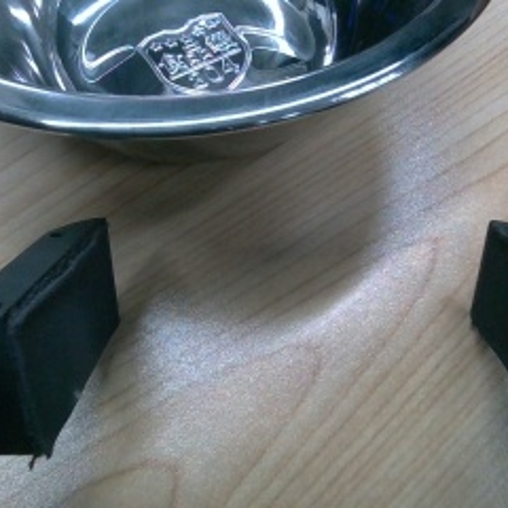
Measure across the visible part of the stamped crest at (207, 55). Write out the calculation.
Physical span ≈ 2.8 cm
Endpoints: (157, 76), (243, 41)
Apparent span = √((243 - 157)² + (76 - 41)²) = 93 px
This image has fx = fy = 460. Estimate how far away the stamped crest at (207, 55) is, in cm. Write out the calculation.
Depth = focal length × physical span / apparent span = 460 × 2.8 / 93 = 13.8 cm
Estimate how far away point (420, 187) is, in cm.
11.6
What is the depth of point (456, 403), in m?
0.095
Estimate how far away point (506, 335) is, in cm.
8.3
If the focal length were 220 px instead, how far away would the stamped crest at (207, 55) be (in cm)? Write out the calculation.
Depth = focal length × physical span / apparent span = 220 × 2.8 / 93 = 6.6 cm
